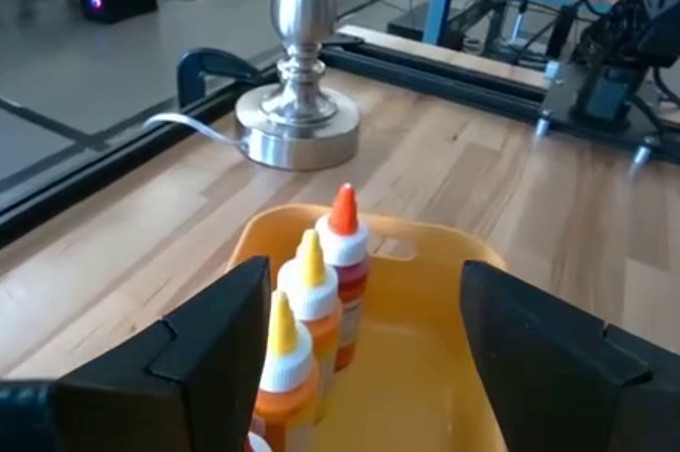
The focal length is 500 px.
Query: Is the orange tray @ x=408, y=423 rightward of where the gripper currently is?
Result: yes
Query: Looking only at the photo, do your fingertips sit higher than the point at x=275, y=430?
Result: yes
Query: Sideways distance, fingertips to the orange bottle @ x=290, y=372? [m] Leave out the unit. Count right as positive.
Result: -0.026
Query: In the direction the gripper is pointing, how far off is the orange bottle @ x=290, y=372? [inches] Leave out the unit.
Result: 2.5
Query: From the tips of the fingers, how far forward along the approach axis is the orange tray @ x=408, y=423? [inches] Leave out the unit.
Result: 4.7
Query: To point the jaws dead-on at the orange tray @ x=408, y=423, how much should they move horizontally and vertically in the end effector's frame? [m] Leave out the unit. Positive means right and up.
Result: [0.032, -0.154]
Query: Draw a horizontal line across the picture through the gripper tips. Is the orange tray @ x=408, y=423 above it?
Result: no
